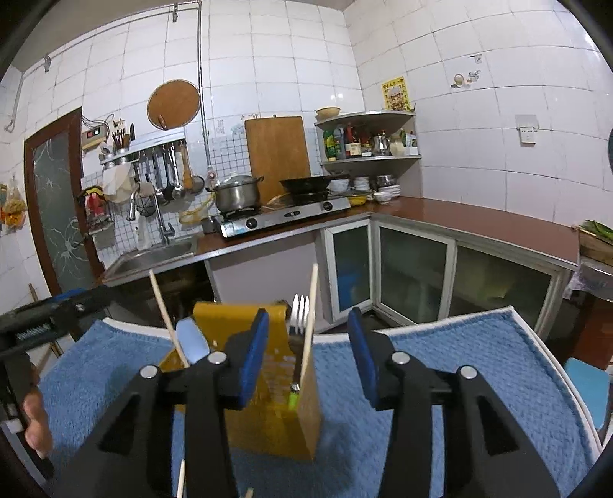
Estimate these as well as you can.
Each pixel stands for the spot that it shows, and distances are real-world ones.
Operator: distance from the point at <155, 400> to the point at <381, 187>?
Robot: 178.5 cm
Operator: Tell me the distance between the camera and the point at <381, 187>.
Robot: 165.1 cm
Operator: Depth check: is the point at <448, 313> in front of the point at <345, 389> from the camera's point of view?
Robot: no
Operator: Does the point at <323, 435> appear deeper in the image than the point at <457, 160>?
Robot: no
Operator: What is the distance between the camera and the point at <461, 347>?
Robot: 30.3 cm
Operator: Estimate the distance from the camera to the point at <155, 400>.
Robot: 5.1 cm
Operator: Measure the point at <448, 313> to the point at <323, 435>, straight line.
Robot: 99.9 cm
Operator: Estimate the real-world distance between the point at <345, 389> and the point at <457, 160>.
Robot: 150.3 cm
